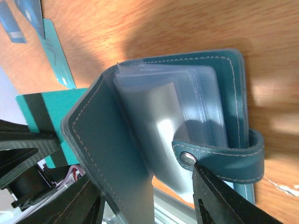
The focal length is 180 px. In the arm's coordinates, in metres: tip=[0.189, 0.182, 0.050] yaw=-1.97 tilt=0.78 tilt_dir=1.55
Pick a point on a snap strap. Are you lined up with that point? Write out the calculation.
Snap strap: pixel (224, 161)
Where the gripper would land if lowered straight down: (149, 175)
Gap right in the picture ≈ 0.026 m
Gap up in the picture ≈ 0.018 m
Picture right, in the arm's axes = (cos(yaw), sin(yaw)) = (cos(-1.97), sin(-1.97)) = (-0.389, -0.921)
Picture up, in the arm's axes = (-sin(yaw), cos(yaw)) = (0.921, -0.389)
Move = gap right * picture right + gap up * picture up = 0.026 * (-0.389, -0.921) + 0.018 * (0.921, -0.389) = (0.006, -0.031) m
Goal = tip + move = (0.189, 0.182) + (0.006, -0.031) = (0.195, 0.151) m
Length of the move = sqrt(0.006^2 + (-0.031)^2) = 0.032 m
Lined up (within 0.02 m)? 0.032 >= 0.02, so no
